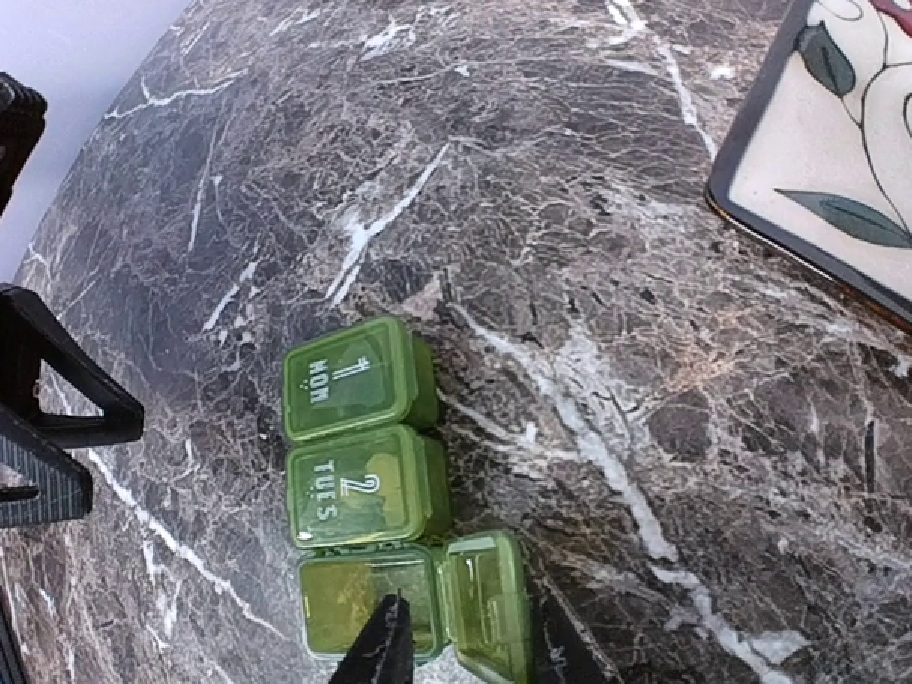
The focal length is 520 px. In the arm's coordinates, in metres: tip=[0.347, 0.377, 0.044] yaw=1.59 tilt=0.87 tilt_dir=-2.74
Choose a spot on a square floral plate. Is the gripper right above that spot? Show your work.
Square floral plate: at (839, 160)
Spot straight below the gripper: (468, 617)
Gap right in the image ≈ 0.100 m
Gap up in the image ≈ 0.099 m
Image right, in the arm's axes = (cos(yaw), sin(yaw)) = (cos(1.59), sin(1.59)) = (-0.019, 1.000)
Image up, in the arm's axes = (-sin(yaw), cos(yaw)) = (-1.000, -0.019)
Move = gap right · image right + gap up · image up = 0.100 · (-0.019, 1.000) + 0.099 · (-1.000, -0.019) = (-0.101, 0.098) m
New position = tip + move = (0.347, 0.377) + (-0.101, 0.098) = (0.246, 0.475) m
Length of the move = √((-0.101)² + 0.098²) = 0.141 m
Lined up (within 0.02 m)? 0.141 ≥ 0.02, so no
